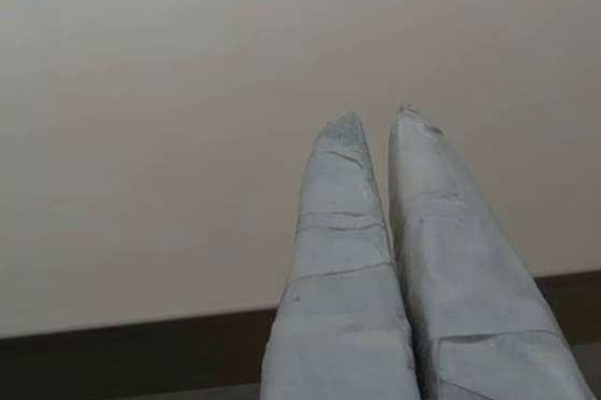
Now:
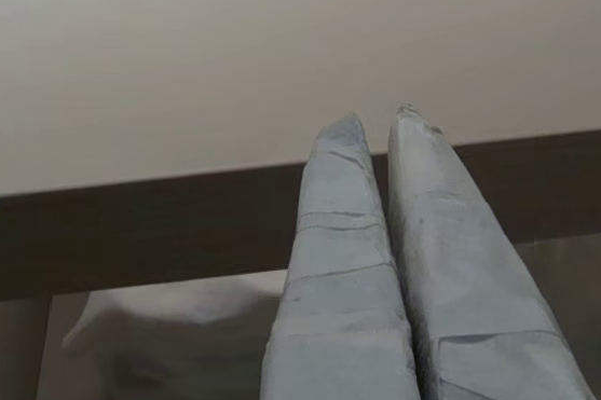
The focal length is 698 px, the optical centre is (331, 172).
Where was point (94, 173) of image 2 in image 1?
[36, 310]
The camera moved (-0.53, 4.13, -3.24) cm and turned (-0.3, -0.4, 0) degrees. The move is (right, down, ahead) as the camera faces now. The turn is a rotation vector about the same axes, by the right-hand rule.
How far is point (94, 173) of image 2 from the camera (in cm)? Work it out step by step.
Match in image 1: (36, 310)
Lens distortion: small
Corrected for the turn = (36, 310) rotated by (0.3, 0.4, 0) degrees = (42, 306)
Parallax in y = 306 − 173 = 133 px
Pixels from centre = 306 − 172 = 134 px
Depth = (focal length × move down − pixels from centre × move ahead) ÷ parallax = (698 × 4.13 − 134 × (-3.24)) ÷ 133 = (2882.74 − (-434.16)) ÷ 133 = 3316.9 ÷ 133 = 24.9 cm
